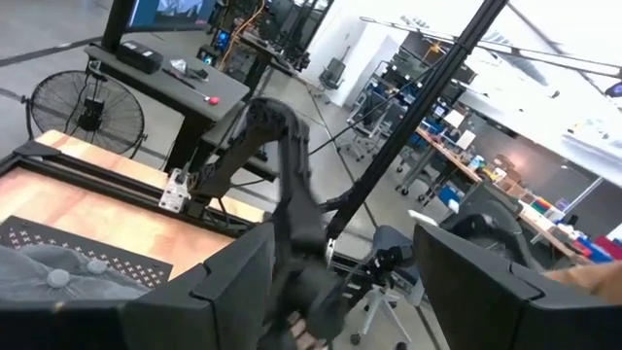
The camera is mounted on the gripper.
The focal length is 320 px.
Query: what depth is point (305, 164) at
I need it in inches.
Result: From where the picture was taken, point (305, 164) is about 19.4 in away.
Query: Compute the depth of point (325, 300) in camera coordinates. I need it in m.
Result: The range from the camera to point (325, 300) is 0.379 m.
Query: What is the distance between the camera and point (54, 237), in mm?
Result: In camera coordinates, point (54, 237) has a depth of 422 mm.
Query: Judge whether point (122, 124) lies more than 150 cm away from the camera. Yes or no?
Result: Yes
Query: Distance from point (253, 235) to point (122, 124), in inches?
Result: In the real scene, point (122, 124) and point (253, 235) are separated by 86.9 in, point to point.
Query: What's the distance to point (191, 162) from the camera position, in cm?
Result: Point (191, 162) has a depth from the camera of 112.9 cm.
